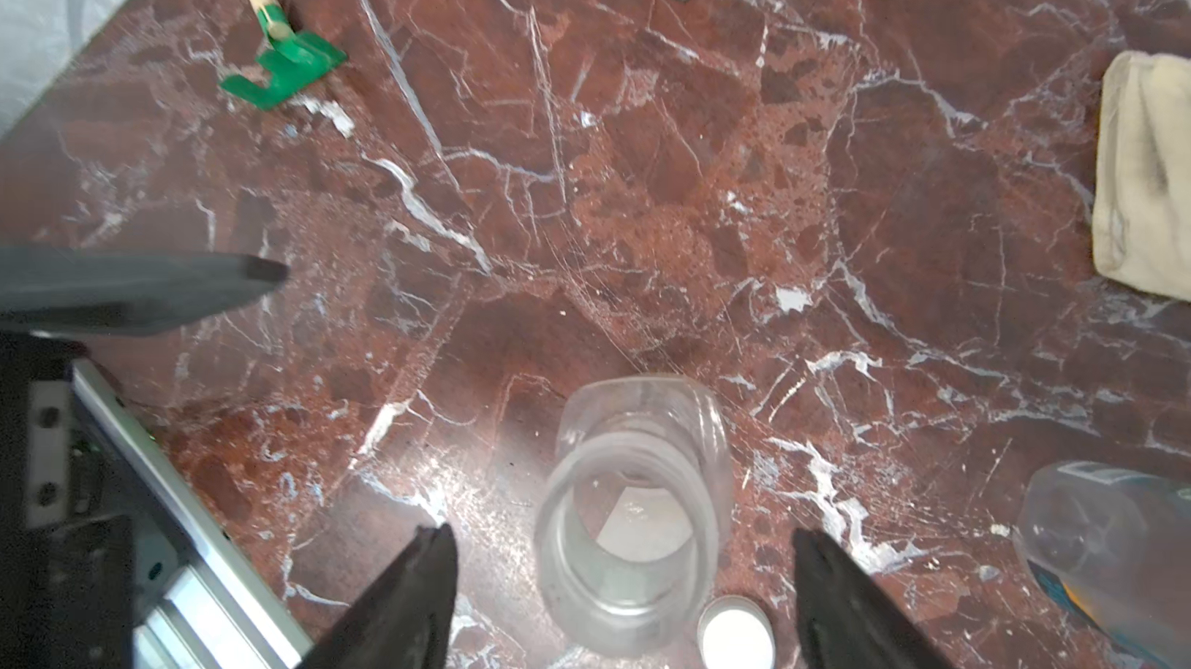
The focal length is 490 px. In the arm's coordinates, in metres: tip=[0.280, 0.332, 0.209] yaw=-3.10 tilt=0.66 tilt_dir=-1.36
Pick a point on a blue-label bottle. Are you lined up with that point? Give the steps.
Blue-label bottle: at (1165, 555)
Going straight down, the gripper lands at: (666, 428)
Error right in the image ≈ 0.198 m
Error up in the image ≈ -0.032 m
Image right, in the arm's axes = (cos(yaw), sin(yaw)) = (cos(-3.10), sin(-3.10)) = (-0.999, -0.042)
Image up, in the arm's axes = (-sin(yaw), cos(yaw)) = (0.042, -0.999)
Move = error right * image right + error up * image up = 0.198 * (-0.999, -0.042) + (-0.032) * (0.042, -0.999) = (-0.199, 0.024) m
New position = tip + move = (0.280, 0.332) + (-0.199, 0.024) = (0.081, 0.356) m
Distance to move = sqrt((-0.199)^2 + 0.024^2) = 0.200 m
Lined up (within 0.02 m)? 0.200 >= 0.02, so no
